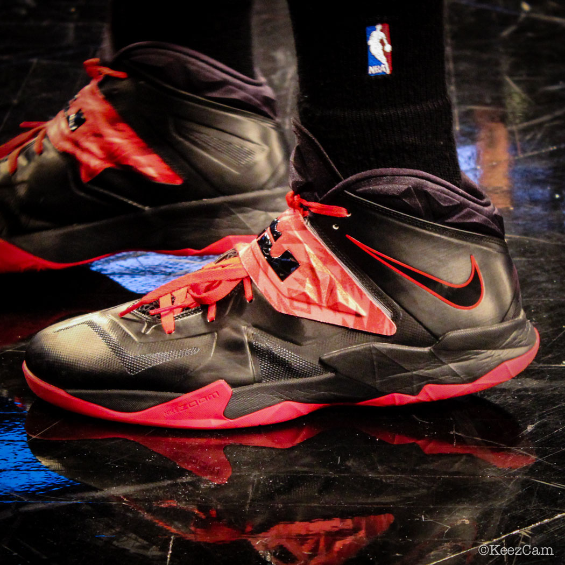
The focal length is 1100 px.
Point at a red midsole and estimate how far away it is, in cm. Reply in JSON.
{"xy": [221, 394], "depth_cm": 69.6}
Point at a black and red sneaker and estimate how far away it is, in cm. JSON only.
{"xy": [308, 312], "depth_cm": 69.3}
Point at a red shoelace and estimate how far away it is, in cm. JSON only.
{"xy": [216, 277], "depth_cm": 70.5}
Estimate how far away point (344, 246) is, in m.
0.684
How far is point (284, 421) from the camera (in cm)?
70.8
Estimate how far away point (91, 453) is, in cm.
68.1
